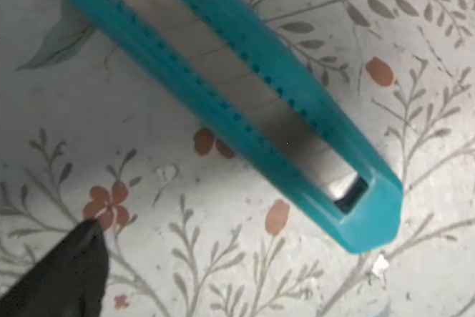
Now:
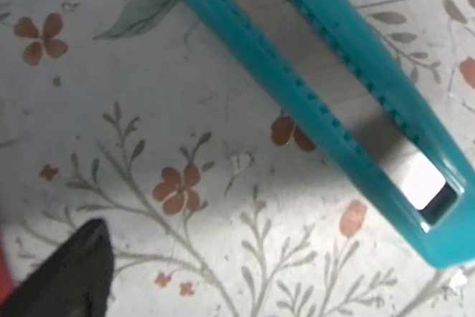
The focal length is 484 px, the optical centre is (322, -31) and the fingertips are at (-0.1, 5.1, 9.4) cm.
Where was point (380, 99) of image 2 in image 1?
[290, 102]
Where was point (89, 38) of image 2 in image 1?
[11, 70]
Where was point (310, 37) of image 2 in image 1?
[221, 51]
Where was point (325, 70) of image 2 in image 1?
[237, 80]
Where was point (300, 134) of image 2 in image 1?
[220, 143]
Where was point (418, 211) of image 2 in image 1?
[335, 203]
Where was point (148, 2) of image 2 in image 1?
[68, 31]
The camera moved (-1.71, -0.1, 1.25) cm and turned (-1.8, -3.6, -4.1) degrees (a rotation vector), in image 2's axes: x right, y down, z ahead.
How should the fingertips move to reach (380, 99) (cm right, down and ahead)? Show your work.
In image 1: (290, 102)
Lens distortion: small
Without the rotation = (290, 102) rotated by (1.8, 3.6, 4.1) degrees = (312, 84)
Shift in x = 312 − 380 = -68 px
Pixels from centre = 312 − 322 = -10 px
Depth = (focal length × move right − pixels from centre × move ahead) / shift = (484 × (-1.71) − (-10) × 1.25) / (-68) = (-827.64 − (-12.5)) / (-68) = -815.14 / (-68) = 12.0 cm
Right of the camera ≈ 1.5 cm
Down from the camera ≈ 3.0 cm
From the fingertips = (right, down, depth) − fingertips = (1.5, 3.0, 12.0) − (-0.1, 5.1, 9.4) = (1.6, -2.1, 2.6) cm
If I closed now, would that point be between the fingertips? no
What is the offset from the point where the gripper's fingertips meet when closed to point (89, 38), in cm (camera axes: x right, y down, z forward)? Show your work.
In image 1: (11, 70)
Lens distortion: small
Without the rotation = (11, 70) rotated by (1.8, 3.6, 4.1) degrees = (48, 30)
Shift in x = 48 − 89 = -41 px
Pixels from centre = 48 − 322 = -274 px
Depth = (focal length × move right − pixels from centre × move ahead) / shift = (484 × (-1.71) − (-274) × 1.25) / (-41) = (-827.64 − (-342.5)) / (-41) = -485.14 / (-41) = 11.8 cm
Right of the camera = (x − centre x) × depth / focal length = (89 − 322) × 11.8 / 484 = -5.7 cm
Down from the camera = (y − centre y) × depth / focal length = (38 − (-31)) × 11.8 / 484 = 1.7 cm
From the fingertips = (right, down, depth) − fingertips = (-5.7, 1.7, 11.8) − (-0.1, 5.1, 9.4) = (-5.6, -3.4, 2.4) cm
If I closed now, would that point be between the fingertips? no
